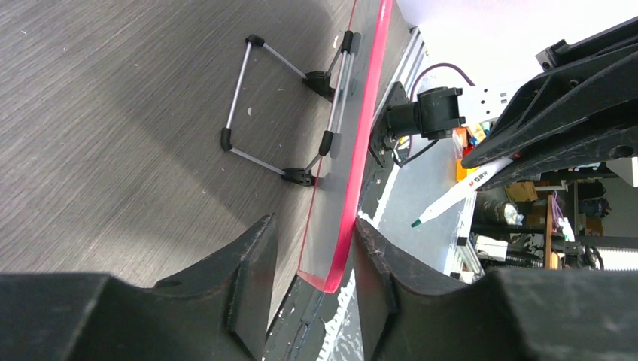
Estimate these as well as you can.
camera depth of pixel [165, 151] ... 12.5 in
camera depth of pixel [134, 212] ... 11.6 in
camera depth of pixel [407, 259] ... 3.6 in
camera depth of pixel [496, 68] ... 31.3 in
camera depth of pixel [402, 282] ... 2.8 in
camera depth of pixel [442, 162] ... 34.2 in
